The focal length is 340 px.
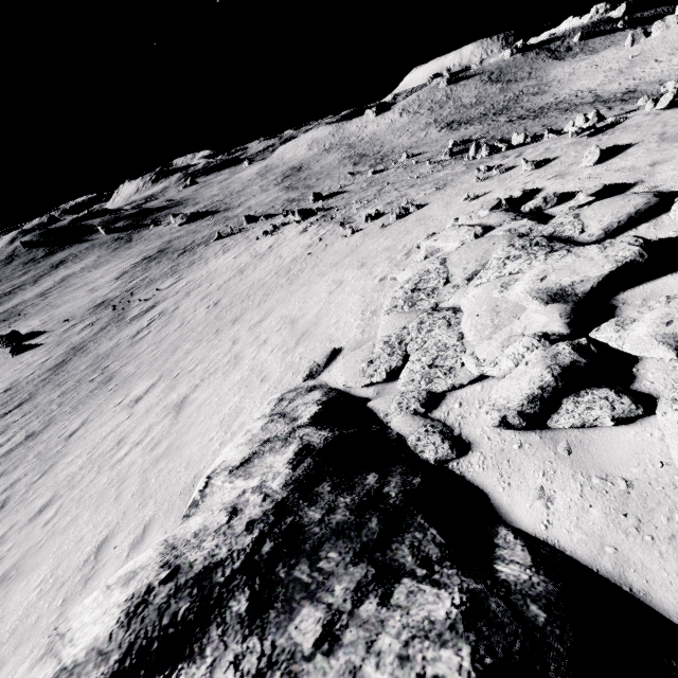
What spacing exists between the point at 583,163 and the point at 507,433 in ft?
26.7

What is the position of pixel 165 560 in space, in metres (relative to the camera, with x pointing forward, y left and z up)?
(3.00, 1.53, -1.96)

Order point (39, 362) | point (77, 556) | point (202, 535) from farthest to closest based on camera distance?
point (39, 362) → point (77, 556) → point (202, 535)

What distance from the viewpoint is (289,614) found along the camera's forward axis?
237 cm

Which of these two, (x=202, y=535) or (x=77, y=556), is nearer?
(x=202, y=535)

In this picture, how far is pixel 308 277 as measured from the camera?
14.1 meters

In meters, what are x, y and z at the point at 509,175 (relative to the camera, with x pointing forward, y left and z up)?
(11.39, -5.71, 5.50)

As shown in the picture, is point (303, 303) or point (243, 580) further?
point (303, 303)

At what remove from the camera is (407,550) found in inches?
109

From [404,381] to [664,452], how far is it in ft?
9.48

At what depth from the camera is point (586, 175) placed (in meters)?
7.96

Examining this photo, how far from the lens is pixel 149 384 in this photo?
42.7 feet

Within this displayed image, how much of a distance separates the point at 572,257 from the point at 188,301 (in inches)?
851

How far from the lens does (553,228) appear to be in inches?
233

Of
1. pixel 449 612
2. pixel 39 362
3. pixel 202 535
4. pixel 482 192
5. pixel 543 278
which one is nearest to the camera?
pixel 449 612

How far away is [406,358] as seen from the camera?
18.6ft

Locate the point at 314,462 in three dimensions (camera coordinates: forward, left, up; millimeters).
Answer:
(3957, 291, -1441)

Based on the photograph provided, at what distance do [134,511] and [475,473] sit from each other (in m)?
7.04

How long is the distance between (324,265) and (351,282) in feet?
13.1

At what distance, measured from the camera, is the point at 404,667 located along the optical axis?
1908 mm

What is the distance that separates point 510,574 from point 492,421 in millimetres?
1496

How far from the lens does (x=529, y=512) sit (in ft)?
9.86
